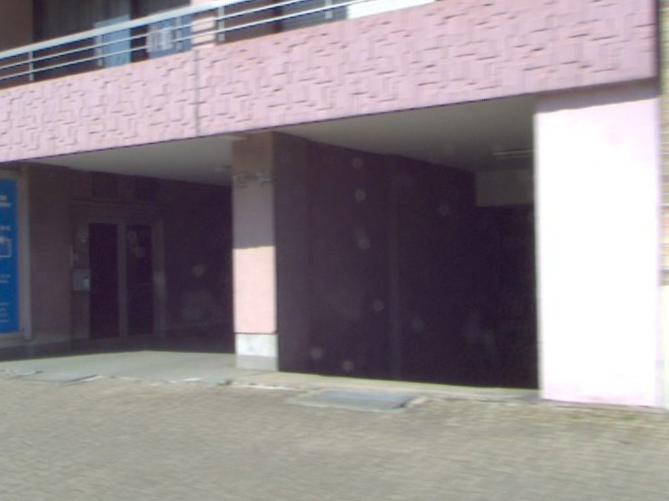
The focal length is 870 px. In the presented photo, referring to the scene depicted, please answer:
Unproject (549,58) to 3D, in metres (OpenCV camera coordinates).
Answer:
(1.79, -1.54, 7.46)

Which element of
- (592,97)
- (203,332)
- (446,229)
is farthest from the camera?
(203,332)

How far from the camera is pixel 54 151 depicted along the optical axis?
10638mm

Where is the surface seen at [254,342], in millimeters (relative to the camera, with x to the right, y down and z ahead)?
(-961, 1056, 10354)

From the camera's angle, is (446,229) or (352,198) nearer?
(352,198)

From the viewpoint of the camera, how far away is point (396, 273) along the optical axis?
501 inches

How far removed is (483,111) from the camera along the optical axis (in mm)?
9214

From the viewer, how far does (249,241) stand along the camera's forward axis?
10.4 m

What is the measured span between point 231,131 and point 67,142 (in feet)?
8.32

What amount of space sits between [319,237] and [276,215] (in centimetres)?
112

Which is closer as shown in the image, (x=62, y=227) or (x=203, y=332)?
(x=62, y=227)

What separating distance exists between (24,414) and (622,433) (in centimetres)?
530

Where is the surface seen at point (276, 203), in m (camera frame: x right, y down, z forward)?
(-0.70, -0.52, 10.23)

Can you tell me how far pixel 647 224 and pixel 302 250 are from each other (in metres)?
4.53

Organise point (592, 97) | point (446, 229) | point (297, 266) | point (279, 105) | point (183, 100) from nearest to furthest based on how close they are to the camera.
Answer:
point (592, 97), point (279, 105), point (183, 100), point (297, 266), point (446, 229)

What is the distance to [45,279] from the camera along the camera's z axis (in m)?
12.6

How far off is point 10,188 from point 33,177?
0.37 metres

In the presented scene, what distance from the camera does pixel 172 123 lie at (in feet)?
31.5

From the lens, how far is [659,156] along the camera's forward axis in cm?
713

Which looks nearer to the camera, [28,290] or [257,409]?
[257,409]

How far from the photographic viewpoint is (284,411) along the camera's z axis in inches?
304

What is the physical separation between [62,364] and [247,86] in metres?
4.63

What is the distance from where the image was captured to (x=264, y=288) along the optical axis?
10271 mm
